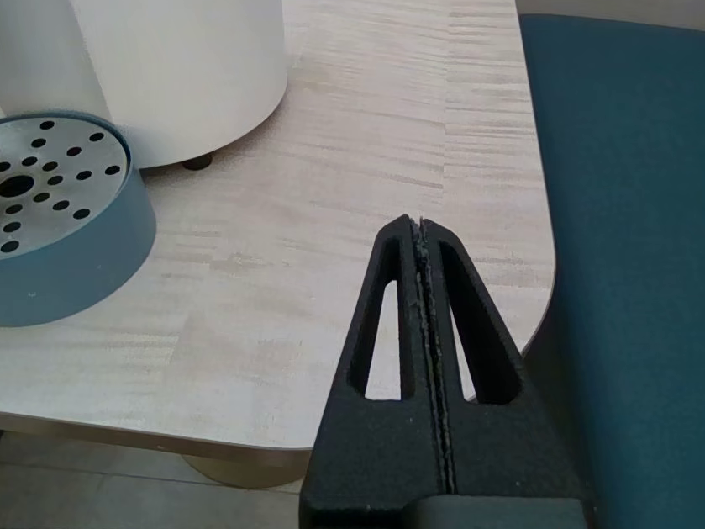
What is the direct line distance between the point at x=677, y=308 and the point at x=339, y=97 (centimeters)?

49.3 centimeters

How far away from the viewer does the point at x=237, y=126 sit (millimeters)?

357 millimeters

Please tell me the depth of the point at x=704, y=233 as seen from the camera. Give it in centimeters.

71.7 centimeters

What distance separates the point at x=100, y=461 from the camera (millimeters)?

1043 millimeters

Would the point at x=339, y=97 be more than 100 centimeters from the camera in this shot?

no

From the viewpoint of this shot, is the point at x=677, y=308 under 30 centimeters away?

no

